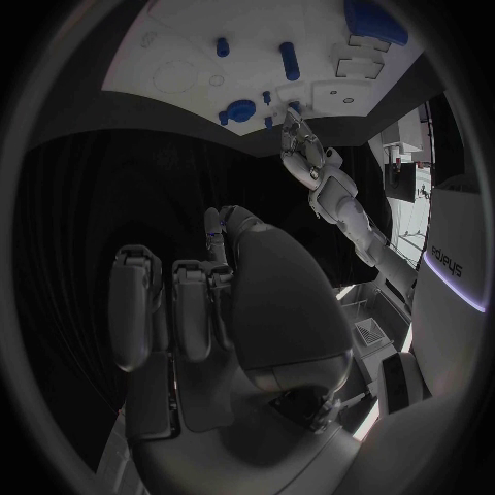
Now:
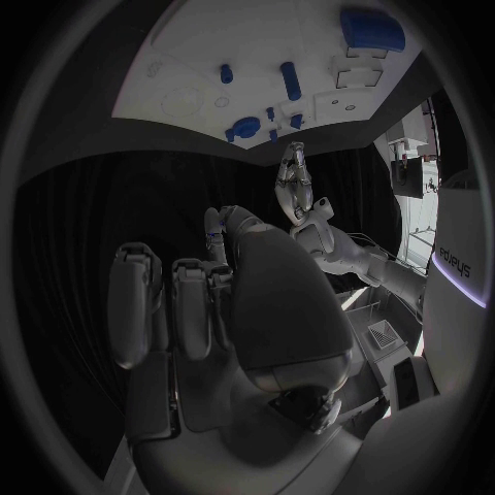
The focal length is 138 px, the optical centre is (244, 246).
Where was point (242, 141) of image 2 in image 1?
[236, 126]
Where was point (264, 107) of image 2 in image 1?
[260, 90]
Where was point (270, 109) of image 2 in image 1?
[267, 93]
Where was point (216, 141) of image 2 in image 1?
[208, 124]
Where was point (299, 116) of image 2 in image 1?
[296, 103]
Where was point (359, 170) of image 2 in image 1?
[352, 169]
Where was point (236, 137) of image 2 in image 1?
[230, 121]
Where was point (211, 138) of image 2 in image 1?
[204, 120]
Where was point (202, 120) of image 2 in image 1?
[195, 98]
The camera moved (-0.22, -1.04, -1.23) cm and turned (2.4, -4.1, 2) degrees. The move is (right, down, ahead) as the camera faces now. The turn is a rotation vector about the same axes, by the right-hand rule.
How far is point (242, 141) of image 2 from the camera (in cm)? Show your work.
Match in image 1: (236, 126)
Lens distortion: too large to triangulate
Depth ≈ 35.5 cm
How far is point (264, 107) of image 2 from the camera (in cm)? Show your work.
Match in image 1: (260, 90)
Lens distortion: too large to triangulate
Depth ≈ 20.8 cm
